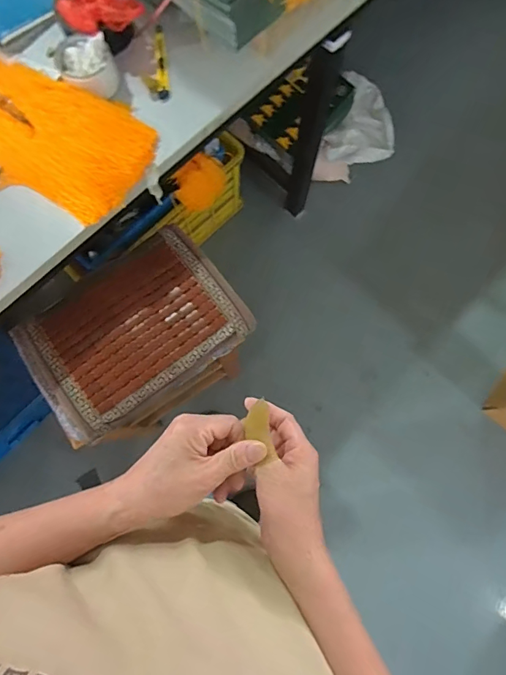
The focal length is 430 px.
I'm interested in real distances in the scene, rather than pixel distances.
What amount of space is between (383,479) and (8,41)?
1407 millimetres

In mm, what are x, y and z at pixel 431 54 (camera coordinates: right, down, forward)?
(745, -1184, 1769)

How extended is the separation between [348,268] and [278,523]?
1082mm

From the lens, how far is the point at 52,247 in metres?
0.637

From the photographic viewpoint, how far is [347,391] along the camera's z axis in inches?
54.48

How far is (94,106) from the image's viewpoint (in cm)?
62.4

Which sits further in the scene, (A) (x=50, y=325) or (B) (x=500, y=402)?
(B) (x=500, y=402)

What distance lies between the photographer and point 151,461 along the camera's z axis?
0.358m

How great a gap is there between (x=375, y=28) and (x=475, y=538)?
1.995 metres

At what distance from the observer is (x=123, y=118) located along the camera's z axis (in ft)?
2.076

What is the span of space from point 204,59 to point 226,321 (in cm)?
42.0

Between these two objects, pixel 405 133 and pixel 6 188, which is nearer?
pixel 6 188

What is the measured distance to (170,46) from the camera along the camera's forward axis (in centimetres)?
68.4

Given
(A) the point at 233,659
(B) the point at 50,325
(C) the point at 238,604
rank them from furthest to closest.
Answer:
(B) the point at 50,325 > (C) the point at 238,604 > (A) the point at 233,659

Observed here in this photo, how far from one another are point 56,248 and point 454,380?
1218 millimetres

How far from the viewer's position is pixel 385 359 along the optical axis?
137.5 centimetres

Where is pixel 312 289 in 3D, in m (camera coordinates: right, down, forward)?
(0.193, -0.156, 1.389)

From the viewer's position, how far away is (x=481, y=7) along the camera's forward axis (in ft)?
5.348

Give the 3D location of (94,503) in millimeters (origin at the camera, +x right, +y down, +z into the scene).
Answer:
(-125, 131, 344)

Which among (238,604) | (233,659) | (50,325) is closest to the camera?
(233,659)

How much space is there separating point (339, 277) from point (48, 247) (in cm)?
92.0

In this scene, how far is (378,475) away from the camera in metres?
1.378

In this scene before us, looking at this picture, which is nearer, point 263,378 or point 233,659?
point 233,659
